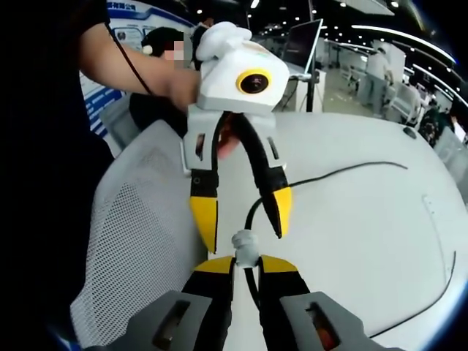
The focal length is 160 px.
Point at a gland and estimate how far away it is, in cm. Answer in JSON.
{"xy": [247, 246], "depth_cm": 11.2}
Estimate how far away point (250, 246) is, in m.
0.112
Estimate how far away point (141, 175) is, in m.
0.204
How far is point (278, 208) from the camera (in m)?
0.139
